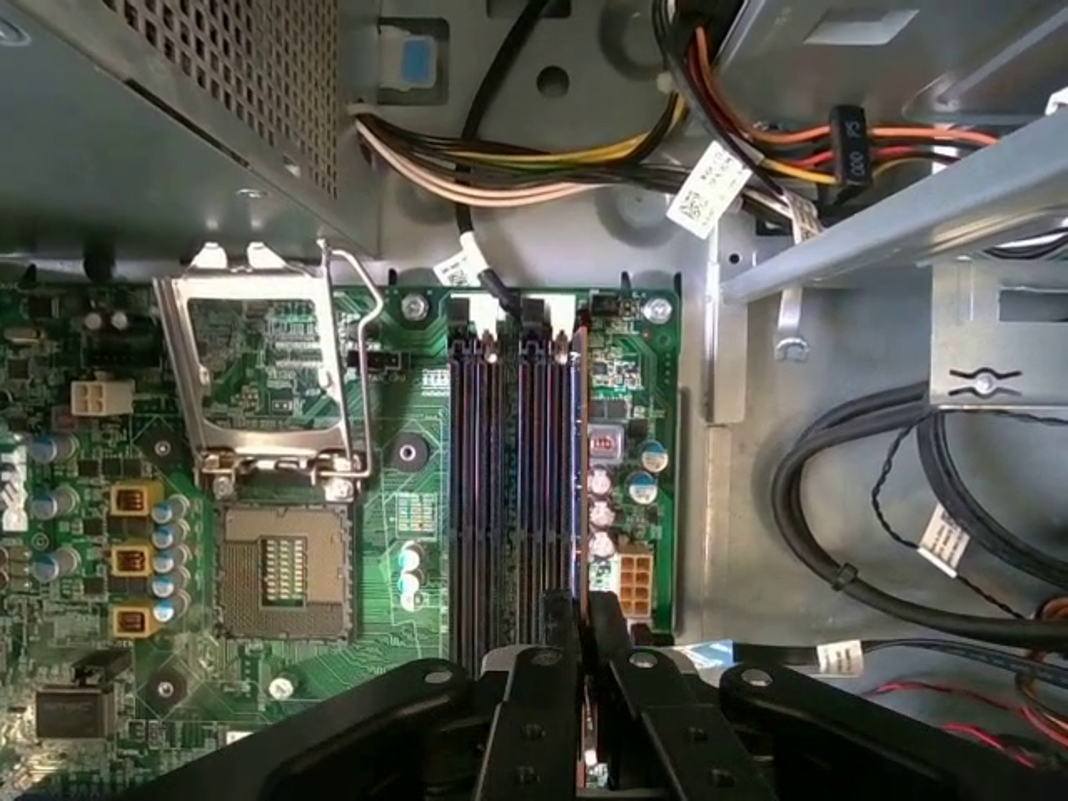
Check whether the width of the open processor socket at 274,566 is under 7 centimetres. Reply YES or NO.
YES.
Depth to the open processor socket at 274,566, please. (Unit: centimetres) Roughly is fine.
20 centimetres.
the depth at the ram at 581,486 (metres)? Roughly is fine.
0.19 metres.
